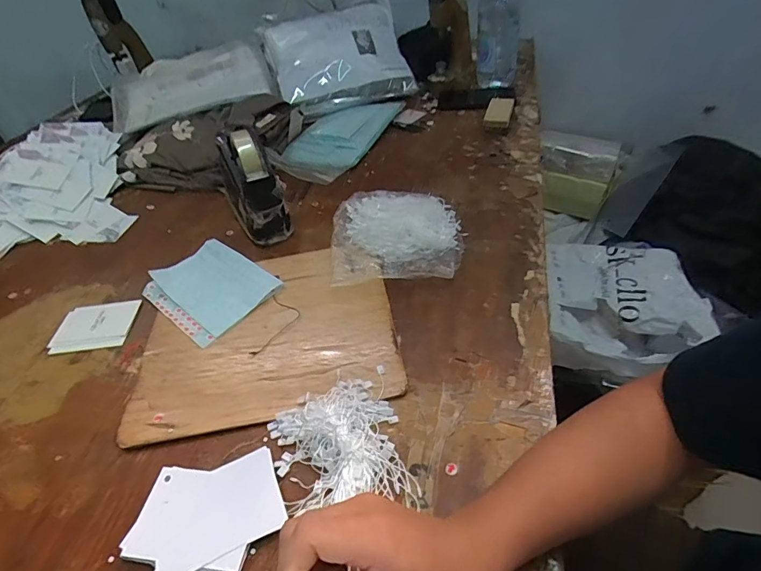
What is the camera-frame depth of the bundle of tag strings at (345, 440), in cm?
38.4
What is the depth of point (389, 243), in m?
0.558
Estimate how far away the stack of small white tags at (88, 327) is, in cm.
53.4
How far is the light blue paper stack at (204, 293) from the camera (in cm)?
55.7
